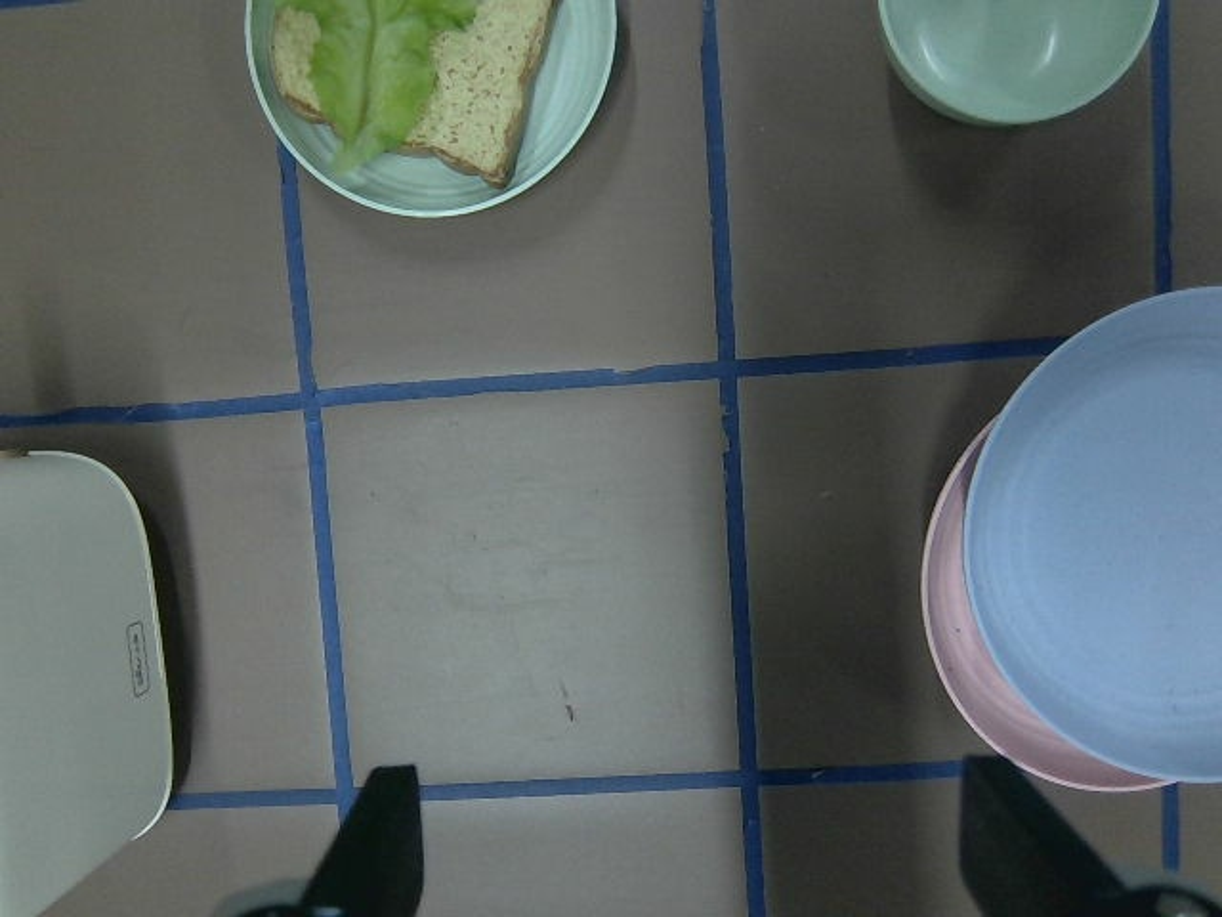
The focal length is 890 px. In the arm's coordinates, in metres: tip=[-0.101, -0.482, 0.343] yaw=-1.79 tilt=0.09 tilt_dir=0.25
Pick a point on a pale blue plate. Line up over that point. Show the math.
Pale blue plate: at (1093, 539)
Where the gripper would land: (668, 541)
Error right in the picture ≈ 0.233 m
Error up in the picture ≈ -0.001 m
Picture right, in the arm's axes = (cos(yaw), sin(yaw)) = (cos(-1.79), sin(-1.79)) = (-0.217, -0.976)
Picture up, in the arm's axes = (-sin(yaw), cos(yaw)) = (0.976, -0.217)
Move = error right × picture right + error up × picture up = 0.233 × (-0.217, -0.976) + (-0.001) × (0.976, -0.217) = (-0.052, -0.227) m
Target = tip + move = (-0.101, -0.482) + (-0.052, -0.227) = (-0.153, -0.709) m
Length of the move = √((-0.052)² + (-0.227)²) = 0.233 m
Lined up before moving (within 0.02 m)? 0.233 ≥ 0.02, so no
